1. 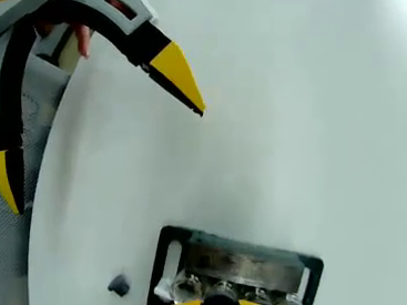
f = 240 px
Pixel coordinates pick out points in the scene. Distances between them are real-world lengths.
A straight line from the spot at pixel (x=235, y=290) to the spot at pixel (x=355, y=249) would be 119 mm long.
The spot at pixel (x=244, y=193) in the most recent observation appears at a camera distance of 188 mm.
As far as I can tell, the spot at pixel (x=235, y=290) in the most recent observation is 128 mm from the camera.
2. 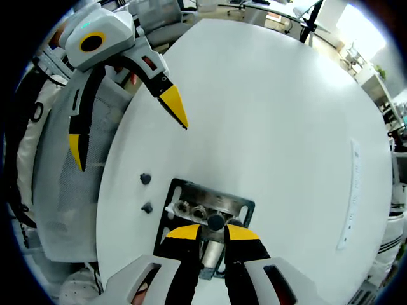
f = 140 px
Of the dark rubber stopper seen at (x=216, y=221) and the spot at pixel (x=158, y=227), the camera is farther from the spot at pixel (x=158, y=227).
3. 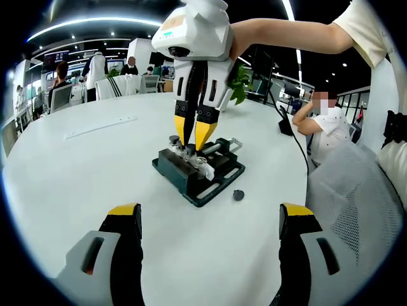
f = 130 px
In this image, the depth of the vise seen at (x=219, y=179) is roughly 240 mm.
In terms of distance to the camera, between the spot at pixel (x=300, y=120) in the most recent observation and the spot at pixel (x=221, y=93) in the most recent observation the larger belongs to the spot at pixel (x=300, y=120) in the most recent observation.
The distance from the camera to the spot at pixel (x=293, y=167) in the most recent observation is 330 mm.
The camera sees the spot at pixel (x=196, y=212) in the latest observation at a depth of 176 mm.
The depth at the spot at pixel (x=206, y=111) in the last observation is 169 mm.
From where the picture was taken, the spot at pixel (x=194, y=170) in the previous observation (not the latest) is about 217 mm away.
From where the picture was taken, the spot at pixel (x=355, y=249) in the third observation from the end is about 162 mm away.
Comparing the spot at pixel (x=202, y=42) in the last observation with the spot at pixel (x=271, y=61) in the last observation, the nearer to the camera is the spot at pixel (x=202, y=42) in the last observation.
